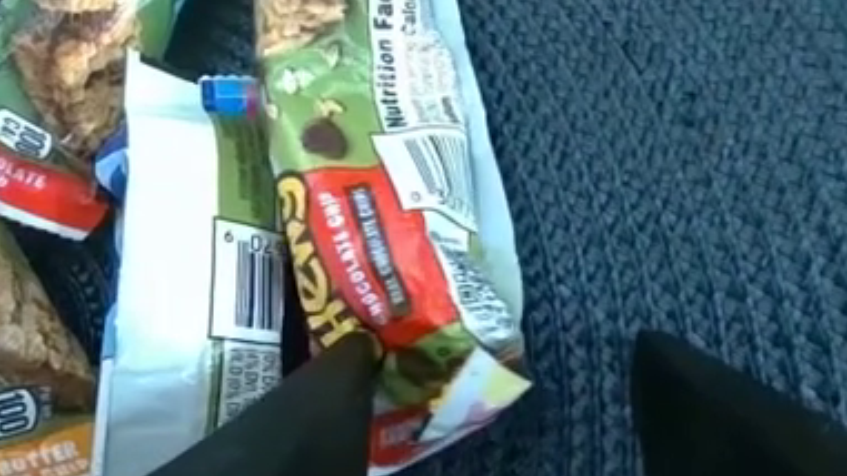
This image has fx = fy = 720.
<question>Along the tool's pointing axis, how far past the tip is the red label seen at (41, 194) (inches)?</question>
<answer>Something like 1.4 in.</answer>
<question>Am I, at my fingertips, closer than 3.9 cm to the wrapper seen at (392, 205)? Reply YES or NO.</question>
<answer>YES.</answer>
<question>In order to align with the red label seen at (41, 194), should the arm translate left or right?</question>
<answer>I'm going with left.</answer>
